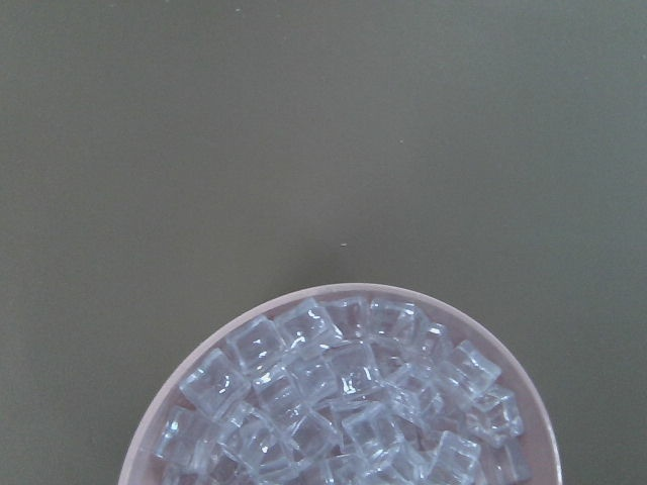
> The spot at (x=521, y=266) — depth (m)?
0.321
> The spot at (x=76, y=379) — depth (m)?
0.267
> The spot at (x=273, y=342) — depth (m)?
0.212
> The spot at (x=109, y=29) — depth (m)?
0.276
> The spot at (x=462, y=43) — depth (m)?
0.318
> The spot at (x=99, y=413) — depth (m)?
0.269
